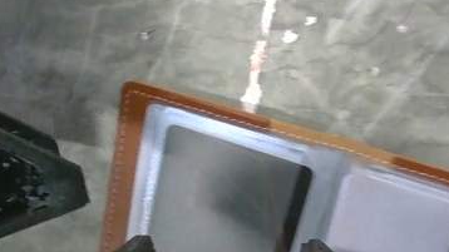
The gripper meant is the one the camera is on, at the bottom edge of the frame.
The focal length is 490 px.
How far do I shift left or right to line up with the card holder at (x=228, y=186)? 3 millimetres left
